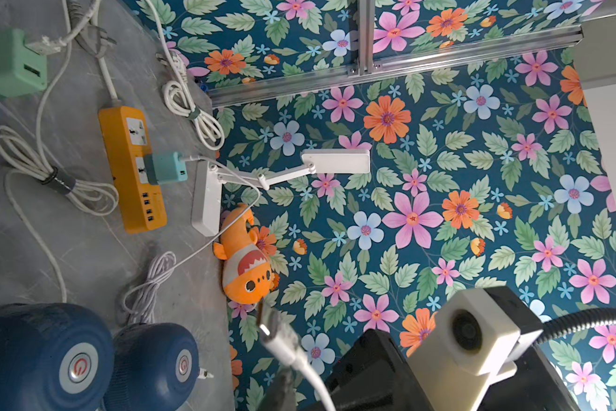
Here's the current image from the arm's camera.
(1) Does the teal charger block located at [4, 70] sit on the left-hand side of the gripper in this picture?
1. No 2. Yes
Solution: 2.
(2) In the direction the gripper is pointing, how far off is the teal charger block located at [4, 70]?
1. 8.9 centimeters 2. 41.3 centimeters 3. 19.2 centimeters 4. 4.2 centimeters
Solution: 3.
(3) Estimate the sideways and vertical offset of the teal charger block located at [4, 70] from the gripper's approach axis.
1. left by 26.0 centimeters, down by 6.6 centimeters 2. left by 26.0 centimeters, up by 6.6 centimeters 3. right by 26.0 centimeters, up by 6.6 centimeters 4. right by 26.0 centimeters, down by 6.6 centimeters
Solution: 2.
